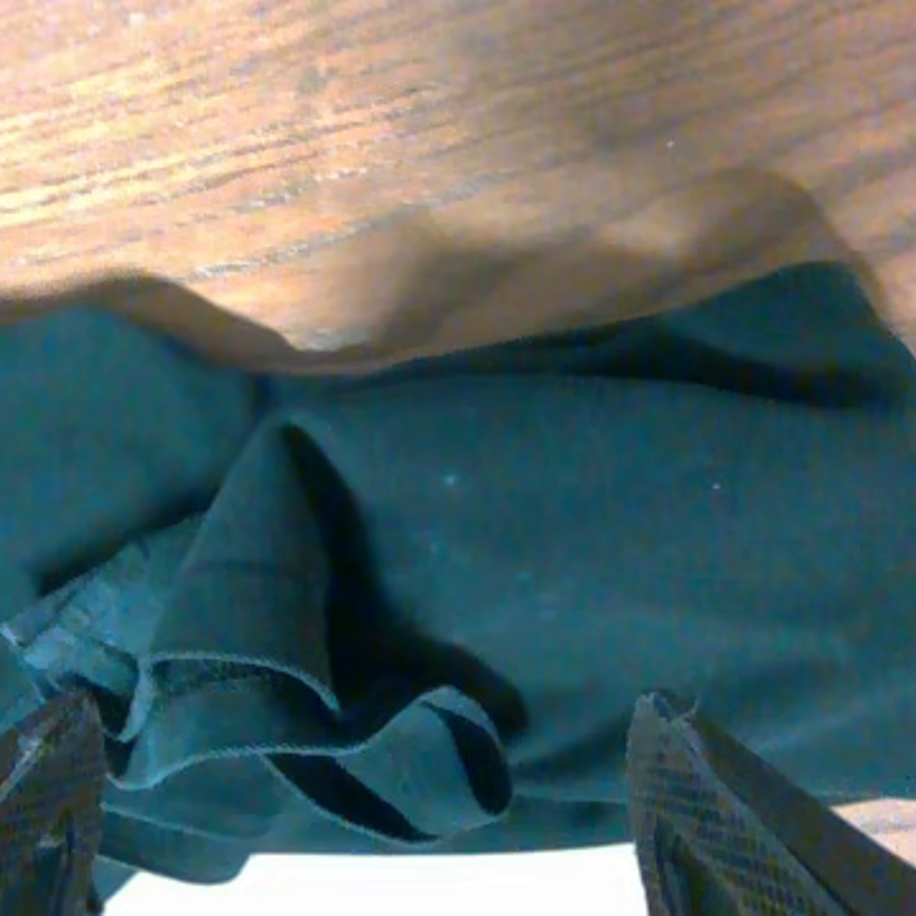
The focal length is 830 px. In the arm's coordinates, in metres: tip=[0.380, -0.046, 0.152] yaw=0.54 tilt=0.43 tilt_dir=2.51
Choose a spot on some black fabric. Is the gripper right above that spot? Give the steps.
Black fabric: at (367, 576)
Going straight down, the gripper lands at: (446, 574)
Gap right in the picture ≈ -0.021 m
Gap up in the picture ≈ -0.002 m
Picture right, in the arm's axes = (cos(yaw), sin(yaw)) = (cos(0.54), sin(0.54)) = (0.858, 0.514)
Picture up, in the arm's axes = (-sin(yaw), cos(yaw)) = (-0.514, 0.858)
Move = gap right × picture right + gap up × picture up = -0.021 × (0.858, 0.514) + (-0.002) × (-0.514, 0.858) = (-0.017, -0.013) m
Goal = tip + move = (0.380, -0.046) + (-0.017, -0.013) = (0.363, -0.059) m
Length of the move = √((-0.017)² + (-0.013)²) = 0.021 m
Lined up (within 0.02 m)? 0.021 ≥ 0.02, so no
